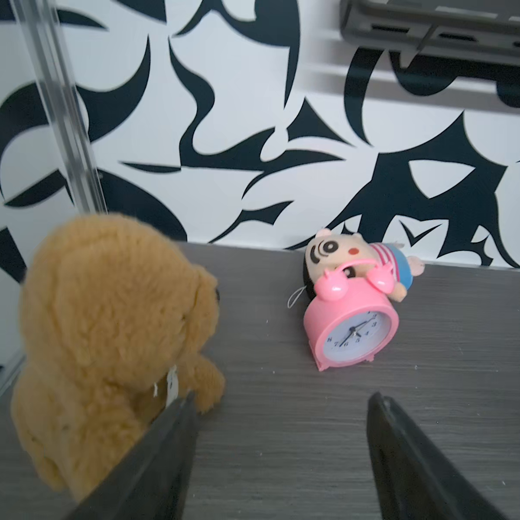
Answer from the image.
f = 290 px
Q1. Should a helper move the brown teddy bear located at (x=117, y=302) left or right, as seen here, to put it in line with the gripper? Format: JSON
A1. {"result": "right"}

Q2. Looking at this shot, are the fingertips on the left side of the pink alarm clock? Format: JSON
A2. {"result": true}

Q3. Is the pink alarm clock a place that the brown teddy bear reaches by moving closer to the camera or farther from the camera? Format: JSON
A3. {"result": "farther"}

